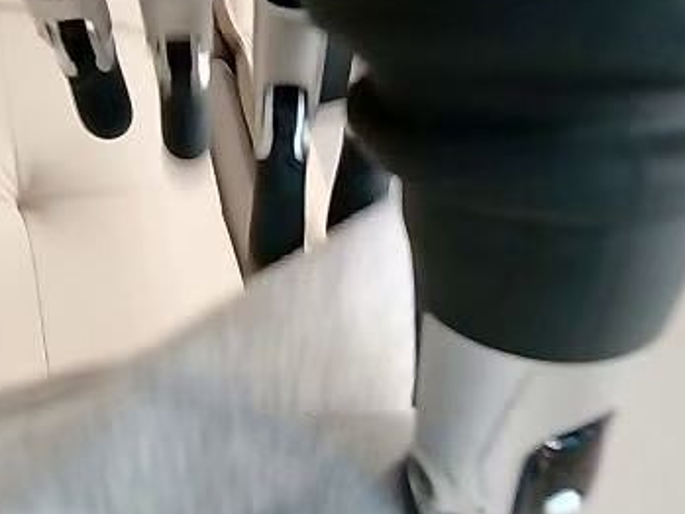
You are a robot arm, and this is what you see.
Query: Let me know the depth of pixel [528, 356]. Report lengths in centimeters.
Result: 7.0
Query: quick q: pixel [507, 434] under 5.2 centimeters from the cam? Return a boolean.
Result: false
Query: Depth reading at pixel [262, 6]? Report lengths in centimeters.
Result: 15.3
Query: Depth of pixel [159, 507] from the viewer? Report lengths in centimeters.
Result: 13.7
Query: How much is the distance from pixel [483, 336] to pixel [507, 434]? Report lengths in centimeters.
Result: 1.7
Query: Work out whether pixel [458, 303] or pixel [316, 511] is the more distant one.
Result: pixel [316, 511]
